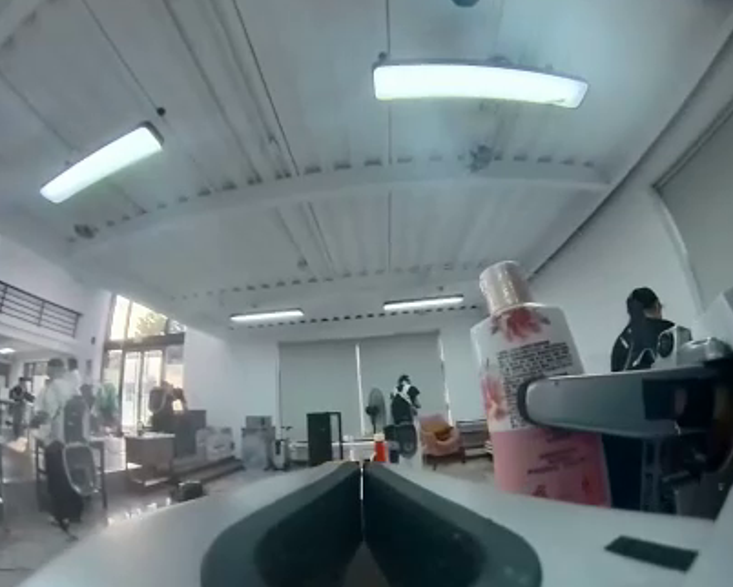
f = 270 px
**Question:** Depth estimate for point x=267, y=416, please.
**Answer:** 476 centimeters

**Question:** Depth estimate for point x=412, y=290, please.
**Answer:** 413 centimeters

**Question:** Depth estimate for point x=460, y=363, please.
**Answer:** 477 centimeters

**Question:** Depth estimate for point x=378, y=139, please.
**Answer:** 190 centimeters

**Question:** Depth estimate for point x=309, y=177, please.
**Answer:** 215 centimeters

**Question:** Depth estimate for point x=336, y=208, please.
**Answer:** 257 centimeters

